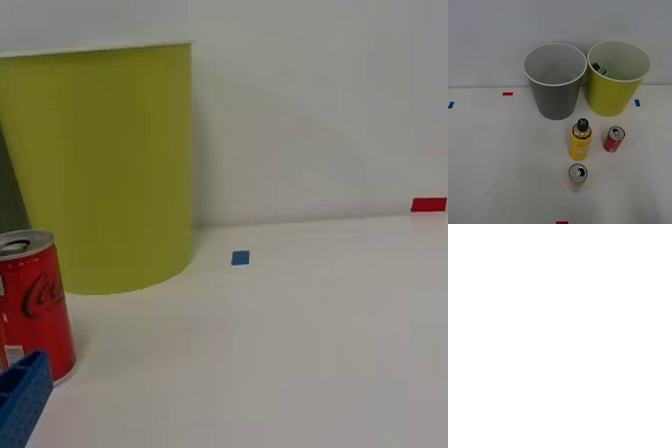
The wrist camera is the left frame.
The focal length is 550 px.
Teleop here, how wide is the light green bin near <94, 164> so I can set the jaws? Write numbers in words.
seventeen centimetres
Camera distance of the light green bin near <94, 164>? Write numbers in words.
forty-eight centimetres
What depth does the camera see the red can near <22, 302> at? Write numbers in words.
thirty-six centimetres
